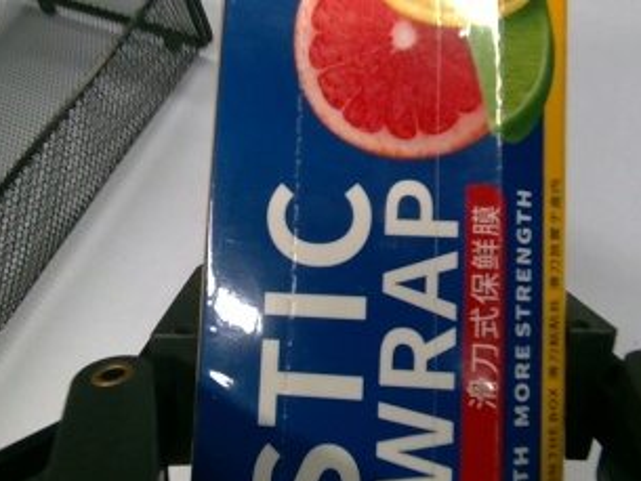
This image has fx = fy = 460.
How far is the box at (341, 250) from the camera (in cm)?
7.2
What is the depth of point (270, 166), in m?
0.073
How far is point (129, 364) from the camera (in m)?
0.071
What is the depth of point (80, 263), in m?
0.235
